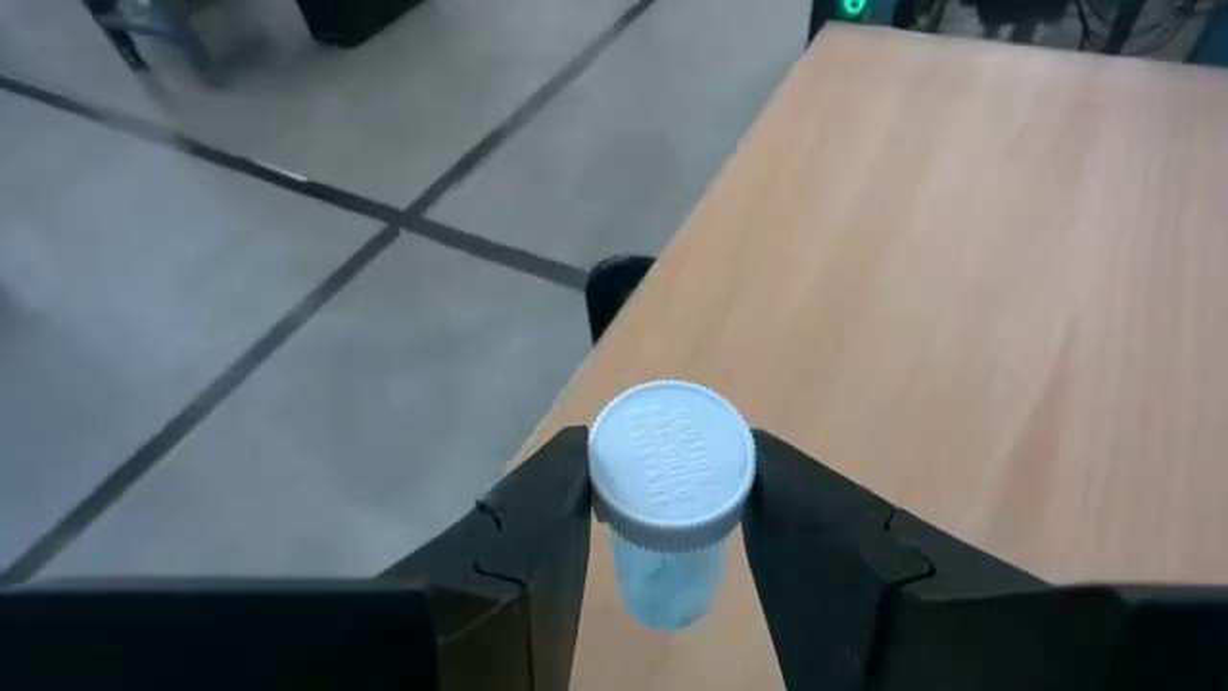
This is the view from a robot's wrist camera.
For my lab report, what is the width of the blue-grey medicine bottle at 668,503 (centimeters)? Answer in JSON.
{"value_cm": 2.2}

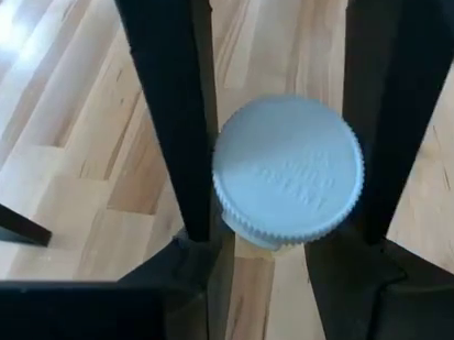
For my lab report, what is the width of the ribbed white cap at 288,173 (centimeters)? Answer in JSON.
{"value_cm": 2.8}

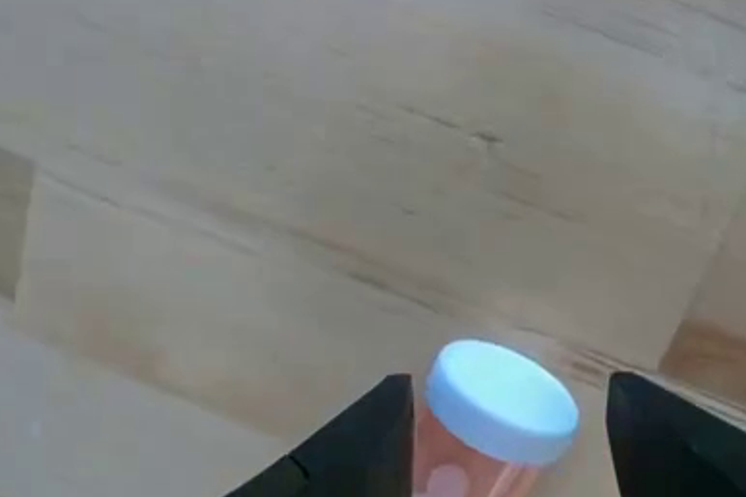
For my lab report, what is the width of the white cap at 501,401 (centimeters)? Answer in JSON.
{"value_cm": 2.0}

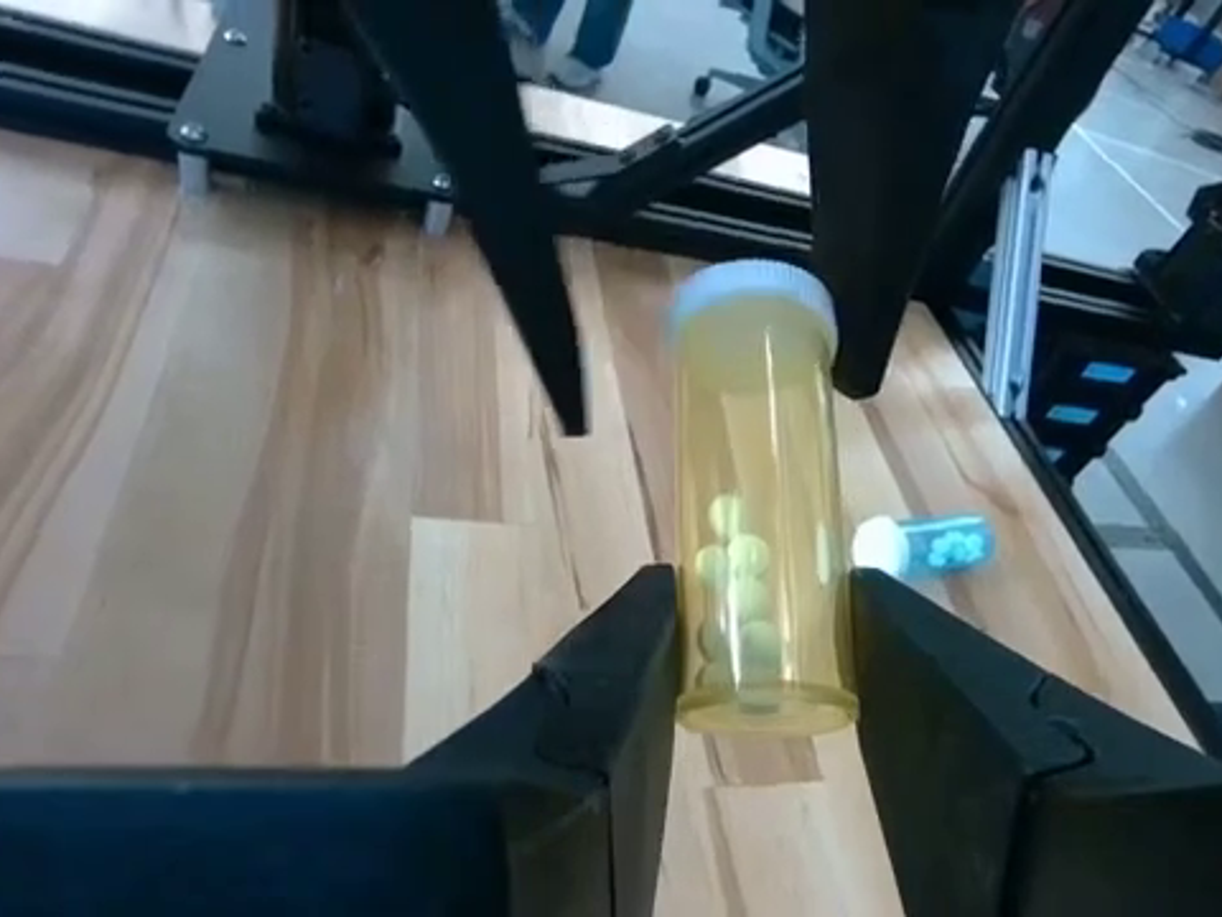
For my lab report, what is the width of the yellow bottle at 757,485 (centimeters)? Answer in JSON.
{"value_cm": 2.2}

